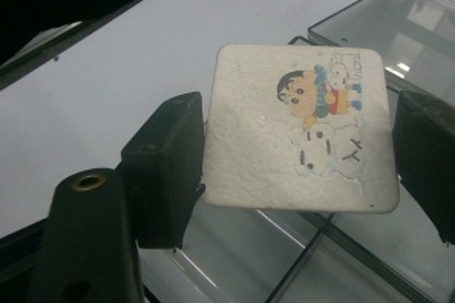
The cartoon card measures 5.2 cm across.
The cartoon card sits 9.1 cm from the camera.
